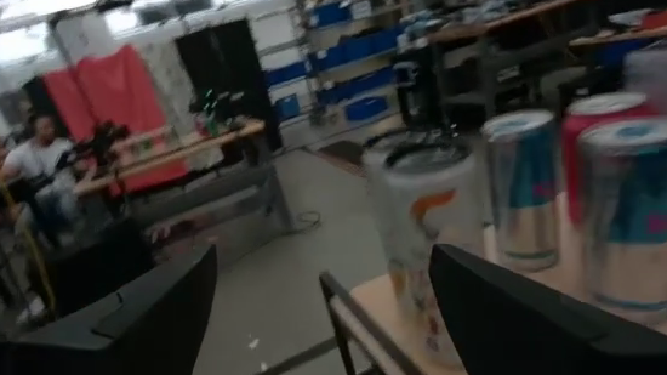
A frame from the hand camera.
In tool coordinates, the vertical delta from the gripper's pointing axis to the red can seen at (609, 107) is 1 cm up.
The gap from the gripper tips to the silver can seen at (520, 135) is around 28 cm.
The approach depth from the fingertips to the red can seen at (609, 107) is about 26 cm.
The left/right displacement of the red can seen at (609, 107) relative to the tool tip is 27 cm right.
